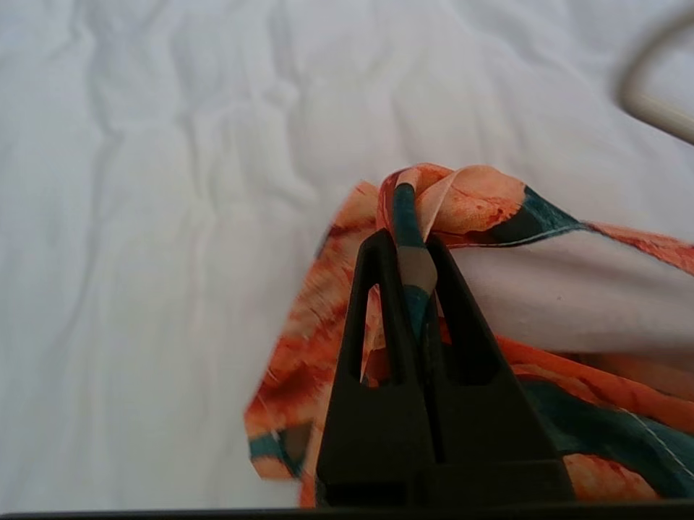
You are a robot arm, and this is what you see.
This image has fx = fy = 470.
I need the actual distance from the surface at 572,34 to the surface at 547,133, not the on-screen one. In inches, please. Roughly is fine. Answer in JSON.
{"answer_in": 3}
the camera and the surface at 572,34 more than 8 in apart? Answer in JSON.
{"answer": true}
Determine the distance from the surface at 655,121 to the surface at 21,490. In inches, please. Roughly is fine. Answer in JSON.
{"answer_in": 16}
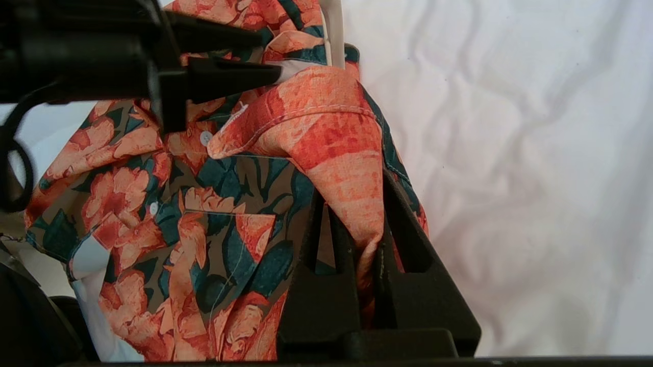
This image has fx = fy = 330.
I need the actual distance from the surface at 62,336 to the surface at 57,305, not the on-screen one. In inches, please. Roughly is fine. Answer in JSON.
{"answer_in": 4}
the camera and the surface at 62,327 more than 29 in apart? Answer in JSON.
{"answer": false}
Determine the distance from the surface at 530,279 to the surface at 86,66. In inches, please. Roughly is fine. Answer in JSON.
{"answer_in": 12}
